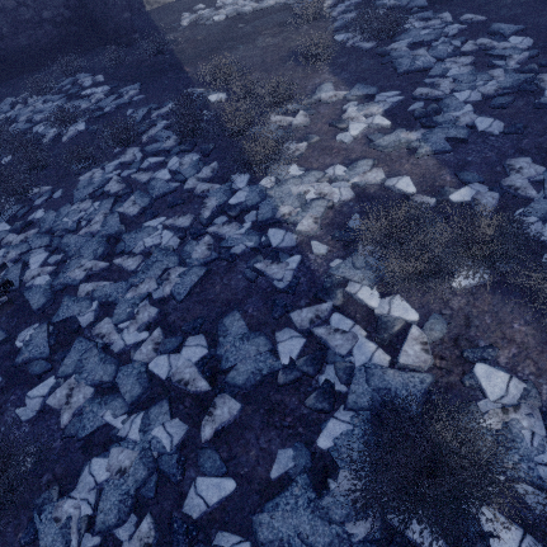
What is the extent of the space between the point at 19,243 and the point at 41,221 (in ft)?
1.84

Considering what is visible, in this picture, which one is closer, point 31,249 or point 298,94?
point 31,249

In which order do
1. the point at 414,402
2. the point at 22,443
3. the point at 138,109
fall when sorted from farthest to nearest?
the point at 138,109 > the point at 22,443 > the point at 414,402

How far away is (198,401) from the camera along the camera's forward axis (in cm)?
417

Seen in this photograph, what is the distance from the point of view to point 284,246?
5511mm

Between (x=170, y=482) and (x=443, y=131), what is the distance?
6127mm

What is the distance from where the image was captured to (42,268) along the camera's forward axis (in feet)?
20.8

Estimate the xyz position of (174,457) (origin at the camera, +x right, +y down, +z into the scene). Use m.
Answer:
(-0.96, 1.79, 3.74)

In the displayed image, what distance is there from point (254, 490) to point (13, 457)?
258 centimetres

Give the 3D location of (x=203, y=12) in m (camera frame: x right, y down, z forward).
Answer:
(-2.31, -8.47, 14.38)

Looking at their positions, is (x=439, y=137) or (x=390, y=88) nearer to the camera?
(x=439, y=137)

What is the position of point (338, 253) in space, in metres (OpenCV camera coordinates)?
(0.83, -0.23, 5.28)

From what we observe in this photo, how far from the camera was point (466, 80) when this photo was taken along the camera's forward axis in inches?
291

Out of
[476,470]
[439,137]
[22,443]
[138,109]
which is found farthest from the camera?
[138,109]

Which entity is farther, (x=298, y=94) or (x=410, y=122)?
(x=298, y=94)

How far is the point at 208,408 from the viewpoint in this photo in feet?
13.4

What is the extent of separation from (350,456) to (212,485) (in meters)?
1.27

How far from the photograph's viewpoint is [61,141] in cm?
988

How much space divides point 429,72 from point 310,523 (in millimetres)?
7801

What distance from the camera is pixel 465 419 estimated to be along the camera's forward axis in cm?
342

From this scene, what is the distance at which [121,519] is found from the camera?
339 centimetres

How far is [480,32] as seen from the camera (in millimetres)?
8762

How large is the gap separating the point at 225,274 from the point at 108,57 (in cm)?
1059
